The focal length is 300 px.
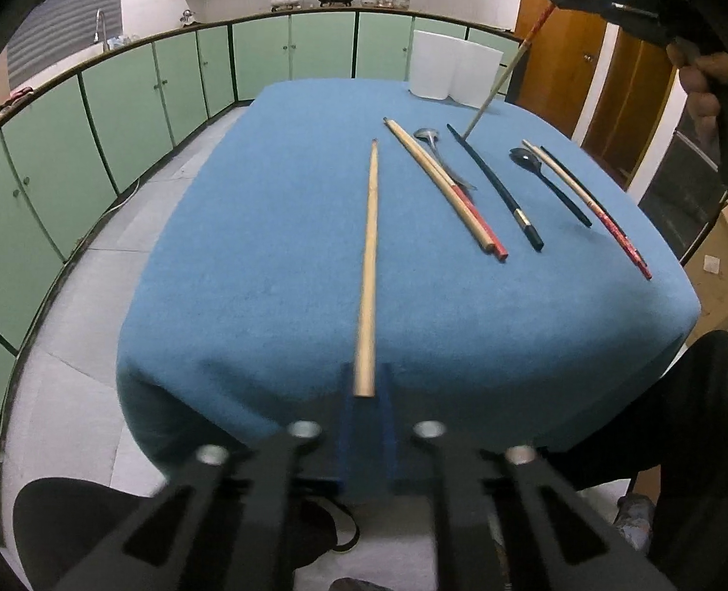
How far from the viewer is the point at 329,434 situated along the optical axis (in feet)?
0.243

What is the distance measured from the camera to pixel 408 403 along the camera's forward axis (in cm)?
9.3

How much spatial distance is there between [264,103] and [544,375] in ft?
1.562

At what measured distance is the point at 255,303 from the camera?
146 millimetres

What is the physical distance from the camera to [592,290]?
0.169 meters

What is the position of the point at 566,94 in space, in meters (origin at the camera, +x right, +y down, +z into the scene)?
(1.895, -1.906, 1.806)

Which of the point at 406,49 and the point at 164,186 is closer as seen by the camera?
the point at 164,186

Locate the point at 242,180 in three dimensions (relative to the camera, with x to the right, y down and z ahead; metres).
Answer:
(-0.100, -0.095, 0.218)

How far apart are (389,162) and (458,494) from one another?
251 mm

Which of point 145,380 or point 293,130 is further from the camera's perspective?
point 293,130

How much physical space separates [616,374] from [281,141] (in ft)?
1.198

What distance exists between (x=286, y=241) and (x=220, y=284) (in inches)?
1.88

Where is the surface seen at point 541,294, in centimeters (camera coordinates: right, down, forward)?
(11.1, -0.1, 16.2)

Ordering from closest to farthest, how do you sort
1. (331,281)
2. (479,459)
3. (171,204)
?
(479,459), (331,281), (171,204)

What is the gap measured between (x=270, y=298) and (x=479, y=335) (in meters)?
0.109

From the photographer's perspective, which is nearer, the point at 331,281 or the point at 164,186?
the point at 331,281

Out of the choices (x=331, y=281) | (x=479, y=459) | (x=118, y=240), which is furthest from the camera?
(x=118, y=240)

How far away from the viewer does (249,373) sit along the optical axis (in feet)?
0.434

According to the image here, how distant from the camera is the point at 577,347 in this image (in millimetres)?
145

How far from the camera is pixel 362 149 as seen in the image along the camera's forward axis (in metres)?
0.258

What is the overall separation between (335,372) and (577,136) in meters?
3.339

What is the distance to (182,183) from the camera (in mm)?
1131

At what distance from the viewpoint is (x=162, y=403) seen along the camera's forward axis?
143 millimetres
